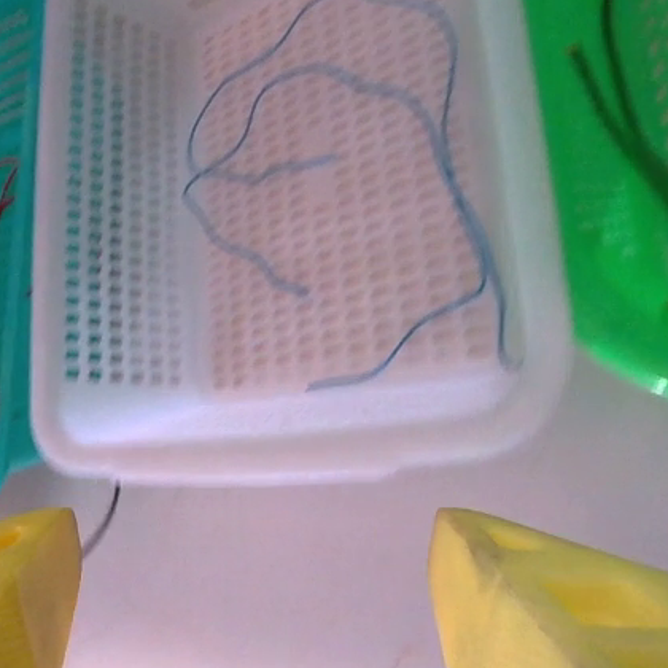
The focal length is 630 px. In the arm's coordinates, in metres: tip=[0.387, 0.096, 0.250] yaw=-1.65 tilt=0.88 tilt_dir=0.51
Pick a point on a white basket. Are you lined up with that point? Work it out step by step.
White basket: at (282, 449)
Going straight down, the gripper lands at: (540, 487)
Error right in the picture: about -0.075 m
Error up in the picture: about 0.016 m
Picture right, in the arm's axes = (cos(yaw), sin(yaw)) = (cos(-1.65), sin(-1.65)) = (-0.079, -0.997)
Picture up, in the arm's axes = (-sin(yaw), cos(yaw)) = (0.997, -0.079)
Move = error right * picture right + error up * picture up = -0.075 * (-0.079, -0.997) + 0.016 * (0.997, -0.079) = (0.022, 0.074) m
New position = tip + move = (0.387, 0.096) + (0.022, 0.074) = (0.409, 0.170) m
Distance to move = sqrt(0.022^2 + 0.074^2) = 0.077 m
Lined up (within 0.02 m)? 0.077 >= 0.02, so no
